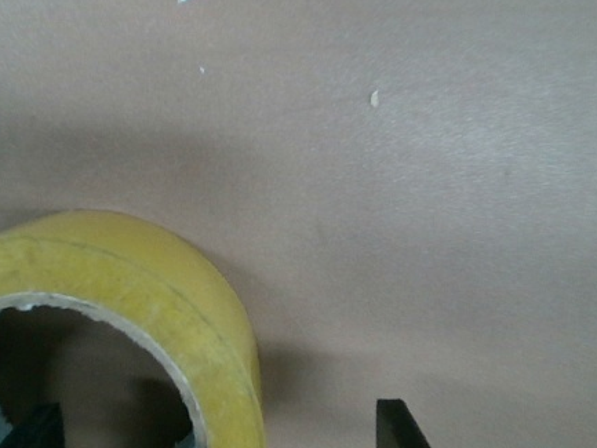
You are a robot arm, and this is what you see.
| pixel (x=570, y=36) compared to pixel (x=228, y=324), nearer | pixel (x=228, y=324) |
